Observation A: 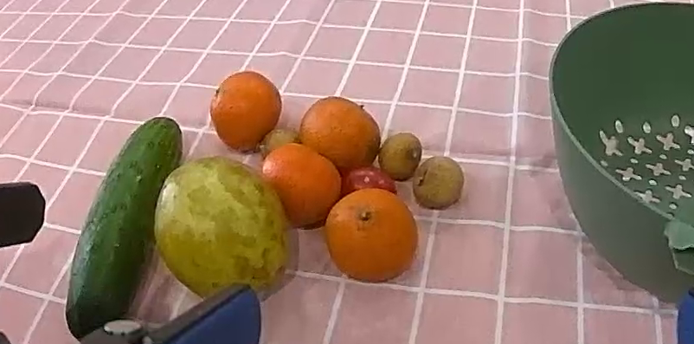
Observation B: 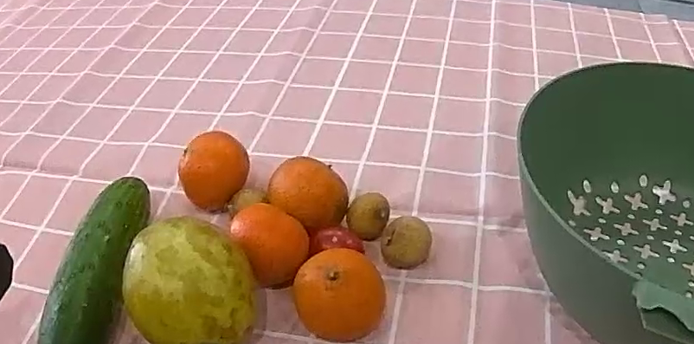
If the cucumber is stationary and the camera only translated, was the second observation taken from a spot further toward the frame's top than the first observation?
Yes.
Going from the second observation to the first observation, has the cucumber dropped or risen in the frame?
Risen.
